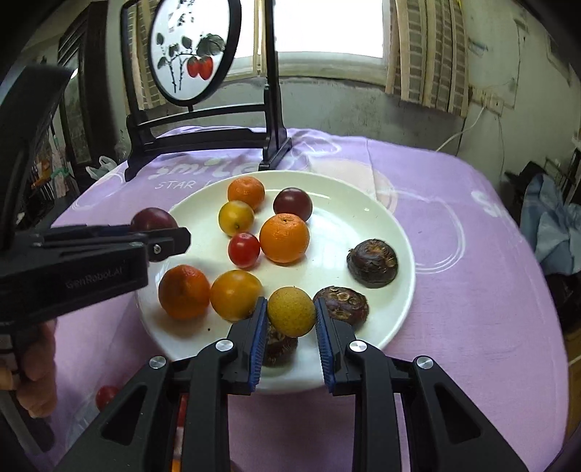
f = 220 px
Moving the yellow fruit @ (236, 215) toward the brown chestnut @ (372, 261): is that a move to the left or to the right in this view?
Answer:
right
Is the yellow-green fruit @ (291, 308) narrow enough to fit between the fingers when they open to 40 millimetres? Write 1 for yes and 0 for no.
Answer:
1
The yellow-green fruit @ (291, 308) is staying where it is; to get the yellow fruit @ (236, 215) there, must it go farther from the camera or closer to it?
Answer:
closer
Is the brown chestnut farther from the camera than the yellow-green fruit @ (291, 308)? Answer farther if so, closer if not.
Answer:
farther
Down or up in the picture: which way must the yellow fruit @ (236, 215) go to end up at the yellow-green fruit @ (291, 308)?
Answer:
down
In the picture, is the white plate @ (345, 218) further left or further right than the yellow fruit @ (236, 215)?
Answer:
right
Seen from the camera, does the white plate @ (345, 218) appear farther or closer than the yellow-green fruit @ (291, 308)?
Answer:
farther
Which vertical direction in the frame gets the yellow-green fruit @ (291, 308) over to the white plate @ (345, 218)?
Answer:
up
